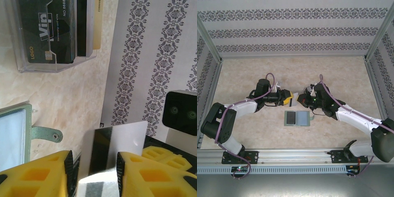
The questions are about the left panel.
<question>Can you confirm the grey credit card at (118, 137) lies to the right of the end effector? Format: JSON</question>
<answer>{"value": true}</answer>
